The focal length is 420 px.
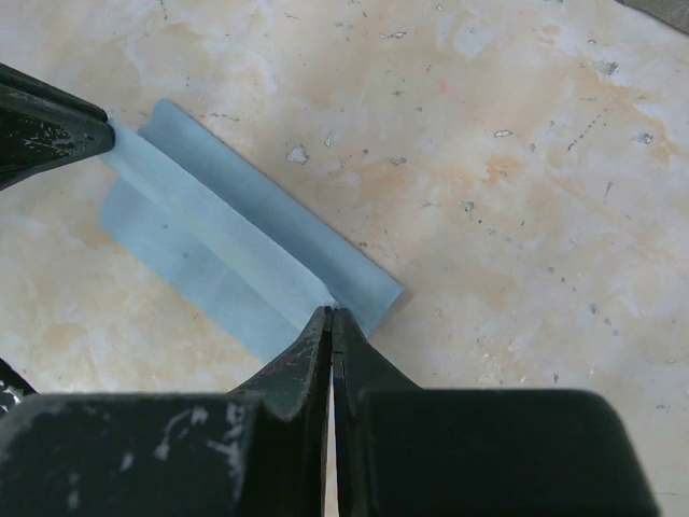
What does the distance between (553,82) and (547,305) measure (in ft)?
0.29

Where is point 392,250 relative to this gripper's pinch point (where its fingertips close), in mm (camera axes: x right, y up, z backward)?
(24, 25, -26)

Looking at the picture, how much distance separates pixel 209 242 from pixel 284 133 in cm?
5.7

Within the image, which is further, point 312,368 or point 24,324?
point 24,324

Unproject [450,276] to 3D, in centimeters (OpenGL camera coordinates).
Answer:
(4.3, -0.6, -17.1)

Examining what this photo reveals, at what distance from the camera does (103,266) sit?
0.20m

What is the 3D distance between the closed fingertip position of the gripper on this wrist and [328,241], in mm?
40

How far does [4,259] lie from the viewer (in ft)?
0.67

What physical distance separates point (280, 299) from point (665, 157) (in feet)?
0.52

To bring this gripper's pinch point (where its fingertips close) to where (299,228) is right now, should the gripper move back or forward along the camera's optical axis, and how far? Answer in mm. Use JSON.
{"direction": "forward", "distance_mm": 29}

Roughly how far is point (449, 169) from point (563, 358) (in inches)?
3.43

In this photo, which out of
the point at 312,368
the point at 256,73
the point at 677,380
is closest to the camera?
the point at 312,368

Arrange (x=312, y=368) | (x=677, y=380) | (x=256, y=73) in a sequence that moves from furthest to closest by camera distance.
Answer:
(x=256, y=73) → (x=677, y=380) → (x=312, y=368)

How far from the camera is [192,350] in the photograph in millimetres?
188

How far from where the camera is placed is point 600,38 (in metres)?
0.16

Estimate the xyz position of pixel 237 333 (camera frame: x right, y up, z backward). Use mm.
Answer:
(-47, -31, -184)

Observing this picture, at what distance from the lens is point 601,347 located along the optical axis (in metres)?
0.16

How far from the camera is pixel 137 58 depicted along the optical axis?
0.640ft

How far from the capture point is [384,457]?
3.2 centimetres

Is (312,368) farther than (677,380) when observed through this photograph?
No

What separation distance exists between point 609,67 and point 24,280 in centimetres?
27.5

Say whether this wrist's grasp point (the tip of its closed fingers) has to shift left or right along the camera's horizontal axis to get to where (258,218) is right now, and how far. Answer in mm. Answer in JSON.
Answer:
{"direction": "left", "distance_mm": 33}

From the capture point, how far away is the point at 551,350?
165 millimetres

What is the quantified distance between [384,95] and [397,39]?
0.02 metres

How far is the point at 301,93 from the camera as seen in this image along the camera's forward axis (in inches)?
7.19

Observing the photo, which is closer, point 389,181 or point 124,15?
point 389,181

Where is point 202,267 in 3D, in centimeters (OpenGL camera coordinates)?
(-6.3, -0.2, -18.7)
